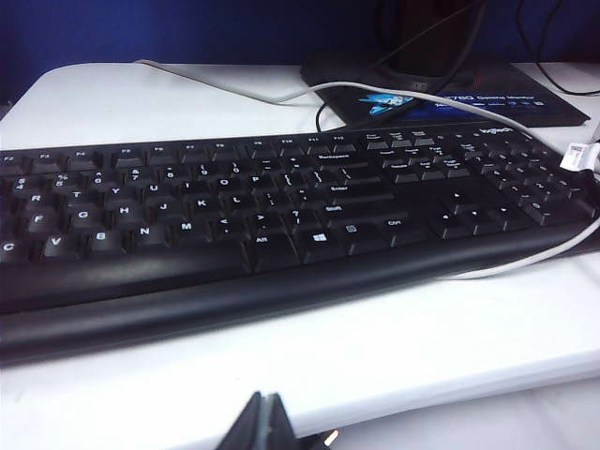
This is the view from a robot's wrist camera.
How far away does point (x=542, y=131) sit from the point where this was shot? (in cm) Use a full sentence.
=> The range from the camera to point (x=542, y=131) is 37.8 cm.
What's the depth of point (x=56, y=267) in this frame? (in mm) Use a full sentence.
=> Point (x=56, y=267) sits 181 mm from the camera.
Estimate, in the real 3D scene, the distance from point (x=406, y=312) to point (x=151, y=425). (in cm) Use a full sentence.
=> Point (x=406, y=312) and point (x=151, y=425) sit about 11.7 cm from each other.
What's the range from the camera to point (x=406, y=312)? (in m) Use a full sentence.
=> The camera is separated from point (x=406, y=312) by 0.201 m.
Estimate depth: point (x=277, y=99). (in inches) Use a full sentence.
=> From the lens, point (x=277, y=99) is about 16.2 in away.
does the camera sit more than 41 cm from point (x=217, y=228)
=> No
